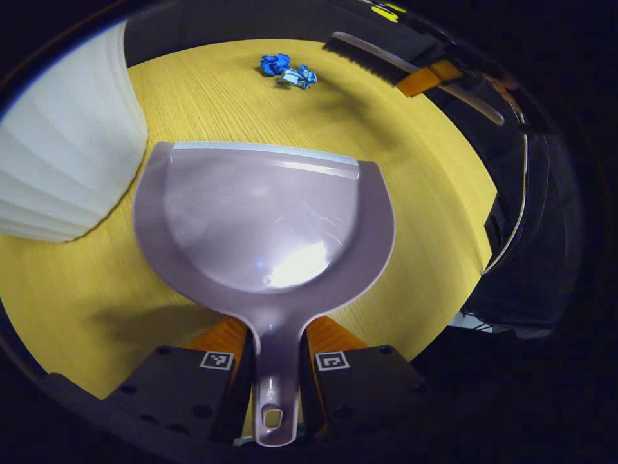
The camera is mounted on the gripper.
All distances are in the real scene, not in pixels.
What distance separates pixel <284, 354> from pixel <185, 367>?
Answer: around 59mm
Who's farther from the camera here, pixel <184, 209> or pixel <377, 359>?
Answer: pixel <184, 209>
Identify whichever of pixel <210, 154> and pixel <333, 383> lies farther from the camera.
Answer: pixel <210, 154>
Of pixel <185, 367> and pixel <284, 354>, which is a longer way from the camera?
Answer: pixel <284, 354>
